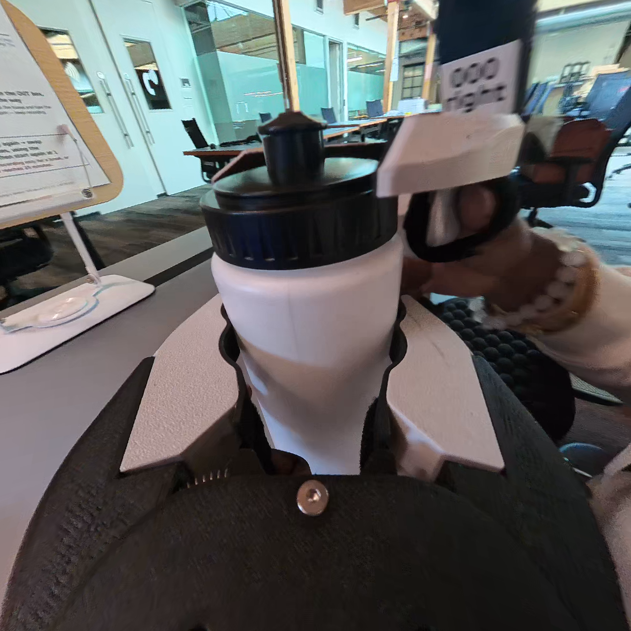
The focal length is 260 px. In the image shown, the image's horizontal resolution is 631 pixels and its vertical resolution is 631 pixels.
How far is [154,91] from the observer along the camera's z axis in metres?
4.082

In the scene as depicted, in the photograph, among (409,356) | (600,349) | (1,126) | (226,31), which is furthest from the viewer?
(226,31)

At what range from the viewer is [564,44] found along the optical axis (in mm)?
4821

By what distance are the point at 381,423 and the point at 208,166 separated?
12.936 ft

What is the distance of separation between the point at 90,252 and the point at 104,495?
2183mm

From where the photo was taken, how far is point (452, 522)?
0.046m

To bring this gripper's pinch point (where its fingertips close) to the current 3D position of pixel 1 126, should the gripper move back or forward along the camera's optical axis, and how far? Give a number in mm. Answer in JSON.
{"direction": "forward", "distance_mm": 175}

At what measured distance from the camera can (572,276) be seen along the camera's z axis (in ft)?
0.549

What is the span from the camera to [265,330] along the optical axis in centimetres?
8.6

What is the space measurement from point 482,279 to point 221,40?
6.270 metres

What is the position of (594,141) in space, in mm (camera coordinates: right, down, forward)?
(1495, -931, 1419)

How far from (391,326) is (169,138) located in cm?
578.5

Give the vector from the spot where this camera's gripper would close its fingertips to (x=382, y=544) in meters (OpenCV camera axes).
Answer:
(0.012, 0.047, -0.100)

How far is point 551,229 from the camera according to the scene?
0.572 ft

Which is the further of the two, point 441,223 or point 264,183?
point 441,223

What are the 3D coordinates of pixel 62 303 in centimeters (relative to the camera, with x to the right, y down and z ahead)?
(-41.2, -2.0, 43.1)

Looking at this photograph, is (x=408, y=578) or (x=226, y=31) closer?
(x=408, y=578)

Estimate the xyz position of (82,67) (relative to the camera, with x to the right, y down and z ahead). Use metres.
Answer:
(-2.948, -3.131, 3.347)

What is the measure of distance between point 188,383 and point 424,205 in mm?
111

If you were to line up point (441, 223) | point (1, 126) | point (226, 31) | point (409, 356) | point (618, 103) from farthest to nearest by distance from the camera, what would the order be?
point (226, 31), point (618, 103), point (1, 126), point (441, 223), point (409, 356)

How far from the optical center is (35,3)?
9.552 ft

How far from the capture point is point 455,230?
0.114 metres

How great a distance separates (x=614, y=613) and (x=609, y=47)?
8340 mm

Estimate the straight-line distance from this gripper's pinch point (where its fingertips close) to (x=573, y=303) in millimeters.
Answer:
171

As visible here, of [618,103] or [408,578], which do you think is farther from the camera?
[618,103]

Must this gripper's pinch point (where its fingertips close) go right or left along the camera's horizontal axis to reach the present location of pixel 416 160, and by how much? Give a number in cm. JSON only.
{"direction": "right", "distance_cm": 2.3}

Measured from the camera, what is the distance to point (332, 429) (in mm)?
111
